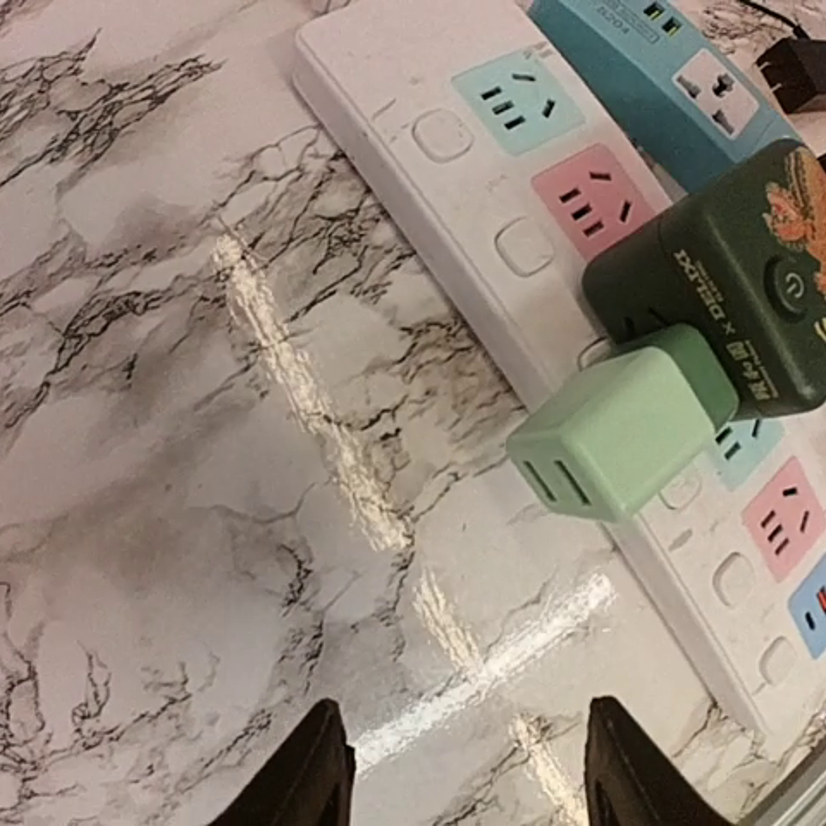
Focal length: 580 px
A time-of-flight sensor at the camera times light round trips. Which gives the longer round trip: the teal outlet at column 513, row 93 or the dark green plug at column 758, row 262? -> the teal outlet
With view-space z negative in front of the camera, would the dark green plug or the teal outlet have a z of smaller magnitude? Answer the dark green plug or the teal outlet. -> the dark green plug
If a spotlight crossed the photo starting at the right edge, would it light the charger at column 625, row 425 after or before lighting the centre? -> before
If we keep only the pixel columns to the left of the white power strip's center, is the dark green plug's center kept? -> no
Which direction should the charger be nudged, left or right, to bring it sideways toward the dark green plug in the picture? -> right
Suppose the photo is turned upside down. Does the dark green plug end up nearer the top than the teal outlet? -> yes
